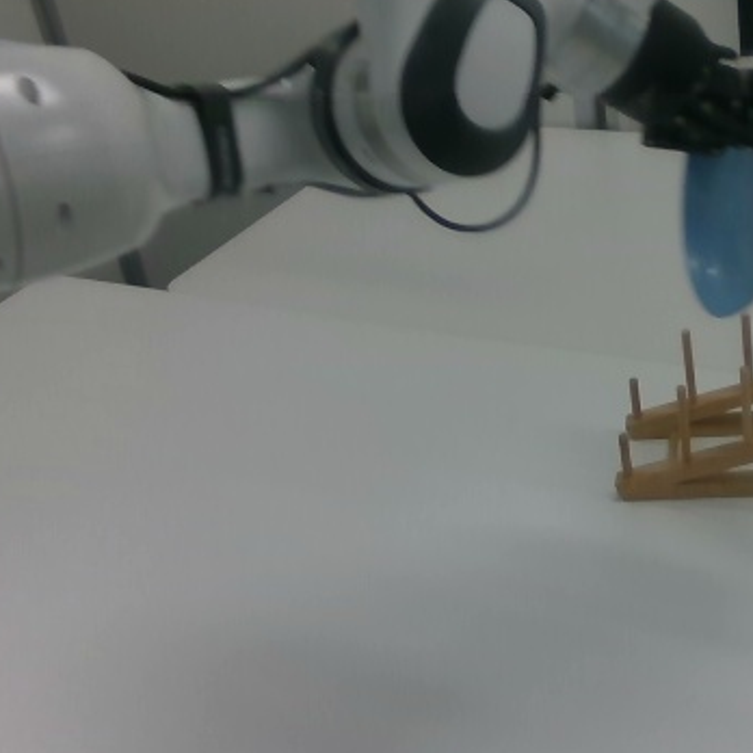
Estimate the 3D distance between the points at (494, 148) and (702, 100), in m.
0.191
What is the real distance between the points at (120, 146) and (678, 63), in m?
0.368
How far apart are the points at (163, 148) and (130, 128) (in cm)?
3.3
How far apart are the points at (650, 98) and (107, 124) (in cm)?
36.1
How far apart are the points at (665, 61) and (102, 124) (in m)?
0.364
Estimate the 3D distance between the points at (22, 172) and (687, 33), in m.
0.427
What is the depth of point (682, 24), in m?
0.826
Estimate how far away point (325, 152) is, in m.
0.787
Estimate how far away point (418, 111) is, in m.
0.709
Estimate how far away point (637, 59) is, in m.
0.814
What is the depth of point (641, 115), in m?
0.850
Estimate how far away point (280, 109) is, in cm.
77.7
